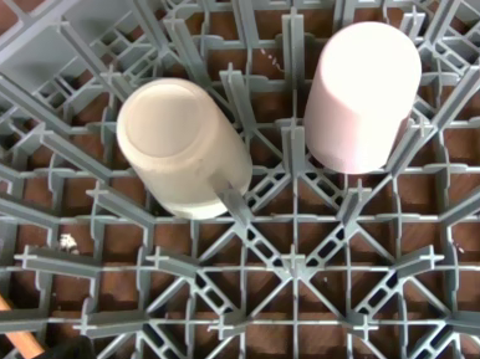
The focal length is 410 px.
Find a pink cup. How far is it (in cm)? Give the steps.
Location: (364, 85)
Endpoints: (313, 81), (409, 113)
Apparent size = √((409 - 313)² + (113 - 81)²) = 101 px
Physical size ≈ 5.7 cm
Depth = focal length × physical size / apparent size = 410 × 5.7 / 101 = 23.1 cm
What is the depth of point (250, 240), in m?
0.305
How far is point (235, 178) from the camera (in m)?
0.266
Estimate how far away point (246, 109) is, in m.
0.302
